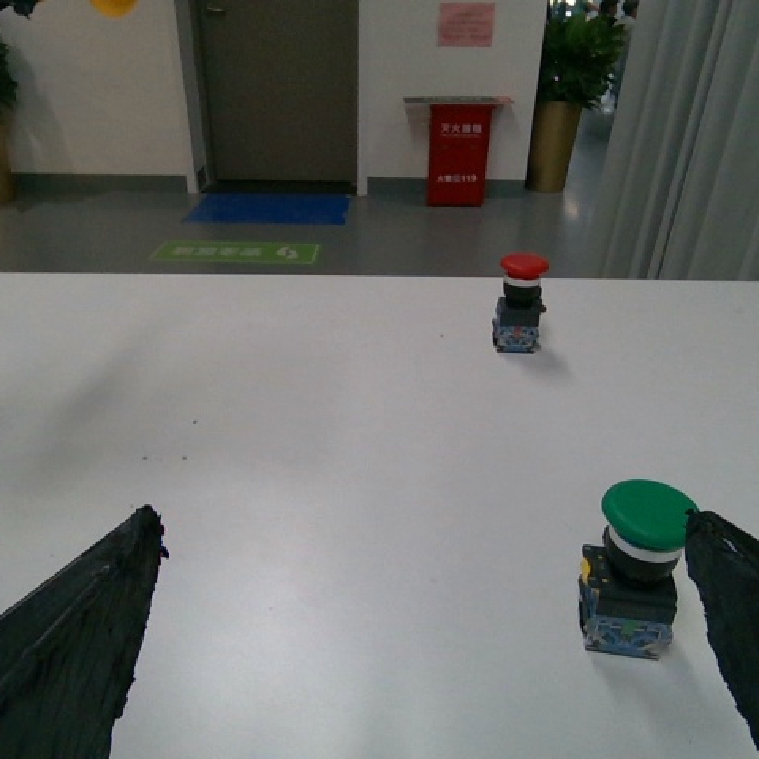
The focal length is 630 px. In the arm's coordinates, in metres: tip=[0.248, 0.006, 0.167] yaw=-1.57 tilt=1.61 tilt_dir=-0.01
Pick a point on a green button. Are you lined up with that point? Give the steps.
Green button: at (641, 568)
Going straight down, the gripper lands: below the picture
Offset right in the picture ≈ 0.096 m
Offset up in the picture ≈ 0.101 m
Picture right, in the arm's axes = (cos(yaw), sin(yaw)) = (cos(-1.57), sin(-1.57)) = (0.001, -1.000)
Picture up, in the arm's axes = (-sin(yaw), cos(yaw)) = (1.000, 0.001)
Move = offset right · picture right + offset up · picture up = 0.096 · (0.001, -1.000) + 0.101 · (1.000, 0.001) = (0.101, -0.096) m
Target = tip + move = (0.248, 0.006) + (0.101, -0.096) = (0.349, -0.090) m
Length of the move = √(0.101² + (-0.096)²) = 0.139 m
Lined up (within 0.02 m)? 0.139 ≥ 0.02, so no
